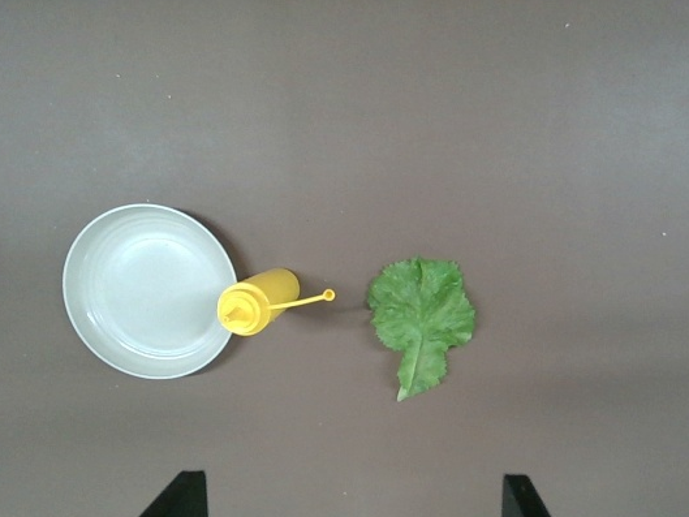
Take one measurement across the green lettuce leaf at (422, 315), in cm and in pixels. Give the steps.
True size ≈ 14.2 cm
Endpoints: (404, 261), (443, 377)
Size in pixels = sqrt((443 - 404)^2 + (377 - 261)^2) = 122 px
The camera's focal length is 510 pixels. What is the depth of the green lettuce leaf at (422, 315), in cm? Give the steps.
Depth = focal length * true size / size in pixels = 510 * 14.2 / 122 = 59.4 cm
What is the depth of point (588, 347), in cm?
59.0
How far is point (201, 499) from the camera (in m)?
0.145
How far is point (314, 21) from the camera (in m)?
0.530
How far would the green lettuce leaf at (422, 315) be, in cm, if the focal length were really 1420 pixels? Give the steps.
Depth = focal length * true size / size in pixels = 1420 * 14.2 / 122 = 165.3 cm
